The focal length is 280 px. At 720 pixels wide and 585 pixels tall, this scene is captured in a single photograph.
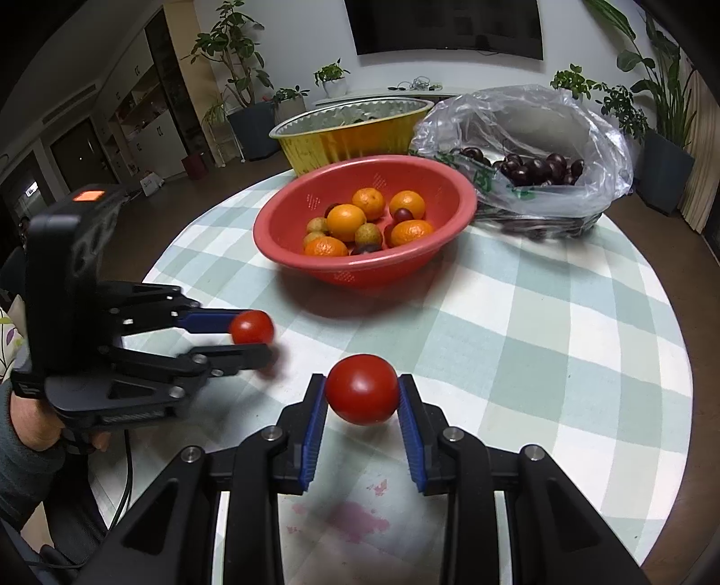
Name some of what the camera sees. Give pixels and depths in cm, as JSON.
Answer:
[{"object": "red bowl", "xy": [455, 194], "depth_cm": 21.5}, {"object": "gold foil tray", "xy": [351, 131], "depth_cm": 26.2}, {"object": "pink stain", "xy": [356, 513], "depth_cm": 12.4}]

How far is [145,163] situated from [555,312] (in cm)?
460.6

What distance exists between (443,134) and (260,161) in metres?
2.330

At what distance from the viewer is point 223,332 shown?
18.2 cm

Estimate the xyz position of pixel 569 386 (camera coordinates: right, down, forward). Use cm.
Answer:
(14.0, 5.0, 14.3)

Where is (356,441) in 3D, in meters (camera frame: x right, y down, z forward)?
(-0.003, 0.077, 0.152)

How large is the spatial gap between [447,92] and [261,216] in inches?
70.47

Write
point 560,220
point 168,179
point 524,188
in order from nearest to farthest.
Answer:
point 524,188, point 560,220, point 168,179

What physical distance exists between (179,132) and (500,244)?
3493mm

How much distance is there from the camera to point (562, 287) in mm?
193

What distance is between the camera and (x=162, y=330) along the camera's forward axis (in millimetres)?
244

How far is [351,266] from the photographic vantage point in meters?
0.165

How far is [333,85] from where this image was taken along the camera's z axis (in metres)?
1.493

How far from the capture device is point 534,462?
57 mm

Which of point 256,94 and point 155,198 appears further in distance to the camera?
point 155,198

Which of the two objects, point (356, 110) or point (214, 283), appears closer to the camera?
point (214, 283)

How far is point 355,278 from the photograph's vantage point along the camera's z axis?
0.657ft

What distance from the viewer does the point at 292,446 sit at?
0.073 meters
